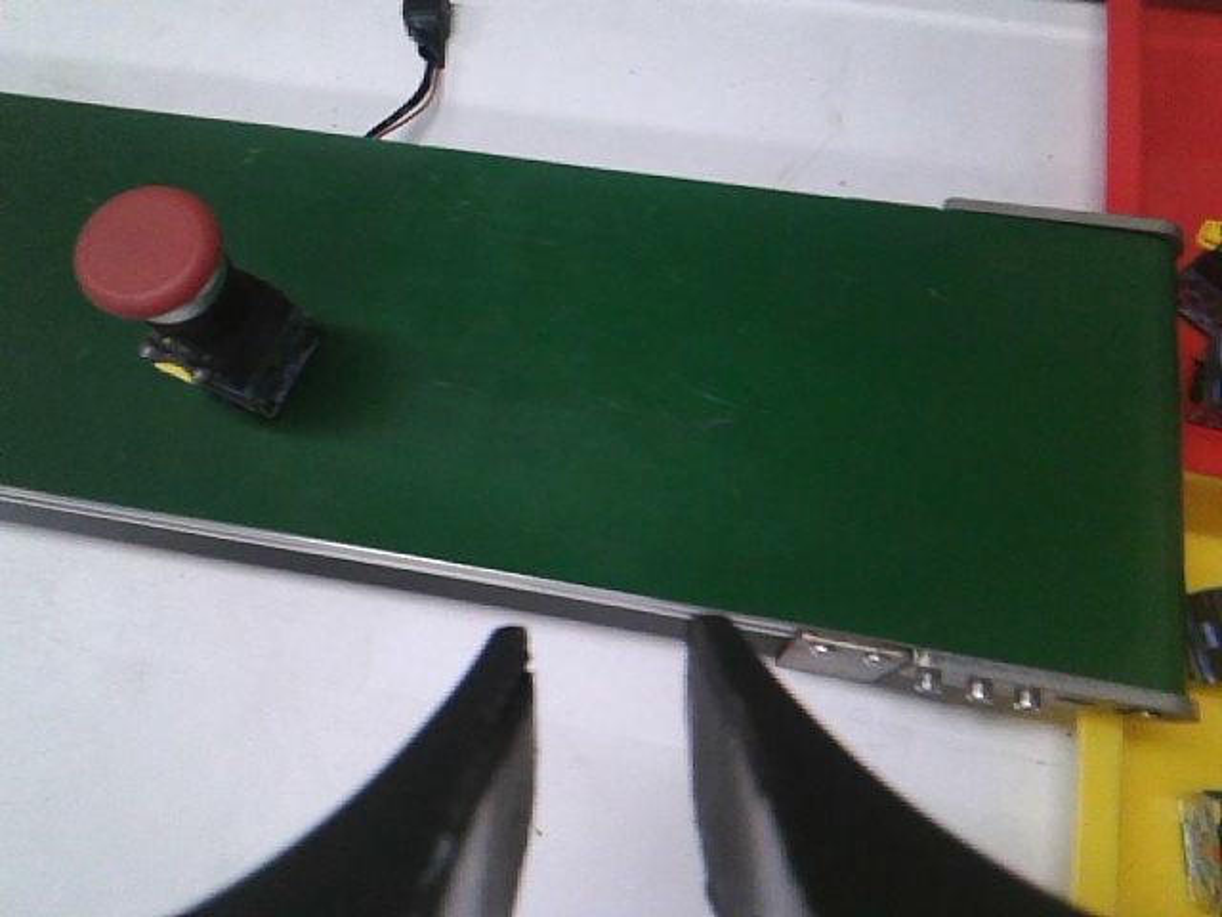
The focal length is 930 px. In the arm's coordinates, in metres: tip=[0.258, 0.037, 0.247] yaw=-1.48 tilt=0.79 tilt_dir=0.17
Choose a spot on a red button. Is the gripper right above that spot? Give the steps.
Red button: at (149, 247)
Going straight down, the gripper lands at: (681, 805)
Offset right in the image ≈ -0.122 m
Offset up in the image ≈ 0.128 m
Image right, in the arm's axes = (cos(yaw), sin(yaw)) = (cos(-1.48), sin(-1.48)) = (0.091, -0.996)
Image up, in the arm's axes = (-sin(yaw), cos(yaw)) = (0.996, 0.091)
Move = offset right · image right + offset up · image up = -0.122 · (0.091, -0.996) + 0.128 · (0.996, 0.091) = (0.116, 0.133) m
Target = tip + move = (0.258, 0.037) + (0.116, 0.133) = (0.374, 0.170) m
Length of the move = √(0.116² + 0.133²) = 0.176 m
Lined up (within 0.02 m)? 0.176 ≥ 0.02, so no
